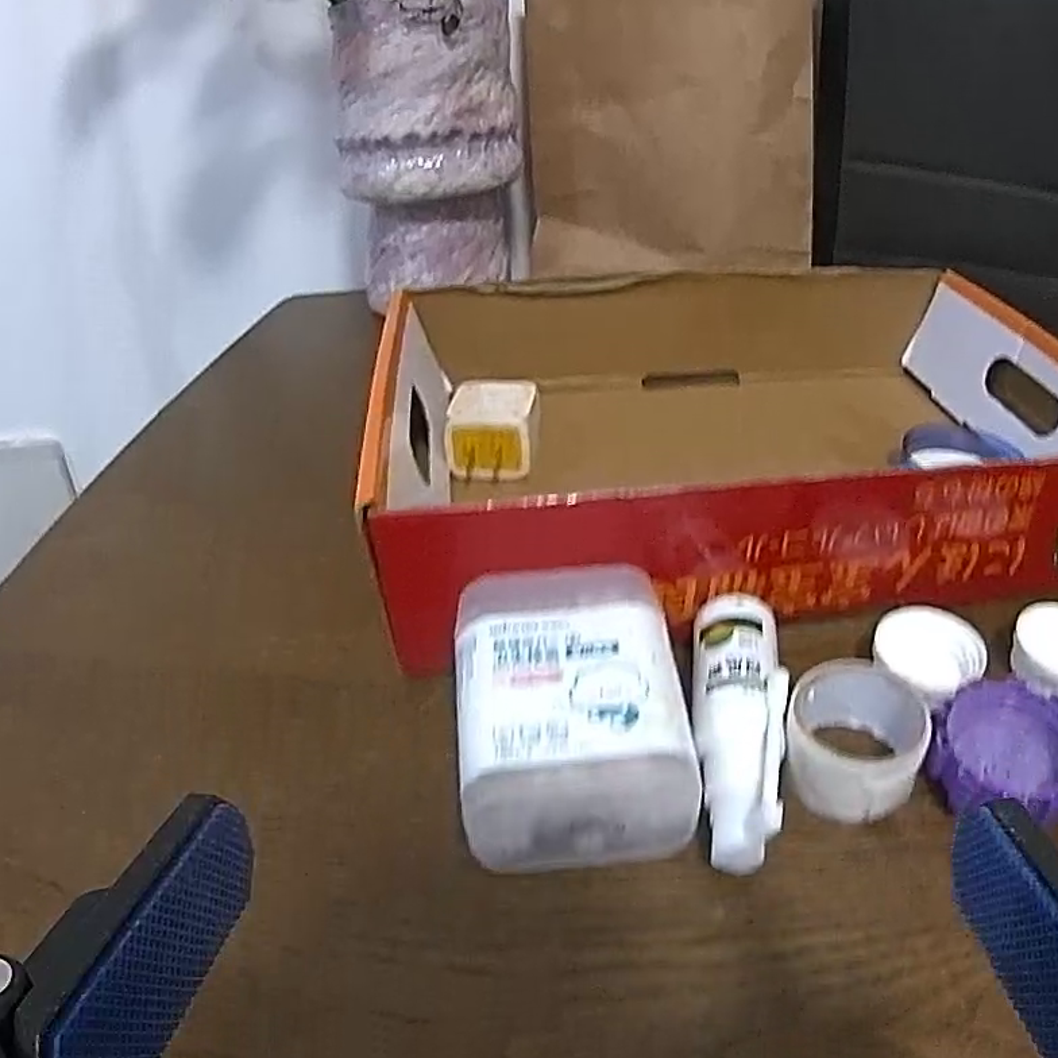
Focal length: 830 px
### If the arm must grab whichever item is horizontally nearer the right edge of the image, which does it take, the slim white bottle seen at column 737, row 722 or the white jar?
The slim white bottle.

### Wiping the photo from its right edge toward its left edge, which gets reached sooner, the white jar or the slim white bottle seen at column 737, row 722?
The slim white bottle.

